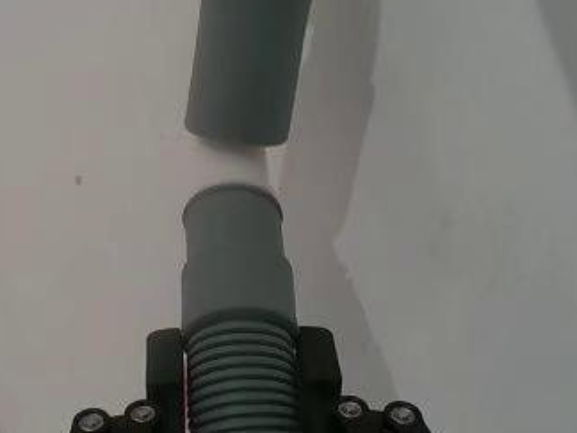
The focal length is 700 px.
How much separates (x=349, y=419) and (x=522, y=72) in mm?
85

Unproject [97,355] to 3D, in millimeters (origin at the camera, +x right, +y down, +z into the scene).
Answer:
(-65, 47, 230)

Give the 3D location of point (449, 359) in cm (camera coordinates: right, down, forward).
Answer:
(3.6, 3.2, 16.2)

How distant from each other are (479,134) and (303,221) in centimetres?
5.0

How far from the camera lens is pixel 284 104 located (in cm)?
15.3

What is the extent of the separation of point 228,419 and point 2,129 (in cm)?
20.2

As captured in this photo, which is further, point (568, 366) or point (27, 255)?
point (27, 255)

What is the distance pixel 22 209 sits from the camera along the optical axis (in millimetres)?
267

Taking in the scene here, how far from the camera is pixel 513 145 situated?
0.523 ft

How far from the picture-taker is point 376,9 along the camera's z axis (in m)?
0.18

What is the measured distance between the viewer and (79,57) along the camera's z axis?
25.5cm

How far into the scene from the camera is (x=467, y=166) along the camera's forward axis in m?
0.17

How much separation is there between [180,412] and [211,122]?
2.41 inches

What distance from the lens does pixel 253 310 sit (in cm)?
13.6

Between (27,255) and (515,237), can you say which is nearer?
(515,237)

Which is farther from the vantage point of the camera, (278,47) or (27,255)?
(27,255)

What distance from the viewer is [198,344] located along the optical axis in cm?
13.4

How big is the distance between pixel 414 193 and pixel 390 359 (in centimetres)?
4.0

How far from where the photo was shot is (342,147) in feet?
0.61

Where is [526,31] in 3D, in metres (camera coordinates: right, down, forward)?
(0.051, -0.040, 0.161)

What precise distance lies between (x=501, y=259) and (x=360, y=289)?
0.04 m
